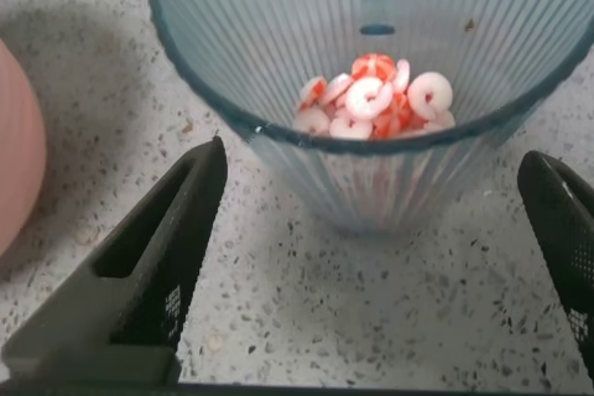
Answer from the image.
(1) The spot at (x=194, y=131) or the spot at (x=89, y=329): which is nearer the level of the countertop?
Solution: The spot at (x=194, y=131).
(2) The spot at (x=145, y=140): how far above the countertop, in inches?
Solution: 0.0 inches.
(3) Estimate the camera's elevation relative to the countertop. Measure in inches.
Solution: 6.4 inches.
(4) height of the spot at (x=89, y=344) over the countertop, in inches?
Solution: 3.9 inches.
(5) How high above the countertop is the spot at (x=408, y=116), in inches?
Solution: 0.9 inches.
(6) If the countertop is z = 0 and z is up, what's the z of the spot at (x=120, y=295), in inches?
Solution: 3.6 inches.
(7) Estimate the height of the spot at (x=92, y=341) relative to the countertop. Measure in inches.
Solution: 3.8 inches.
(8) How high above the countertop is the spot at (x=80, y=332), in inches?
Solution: 3.8 inches.
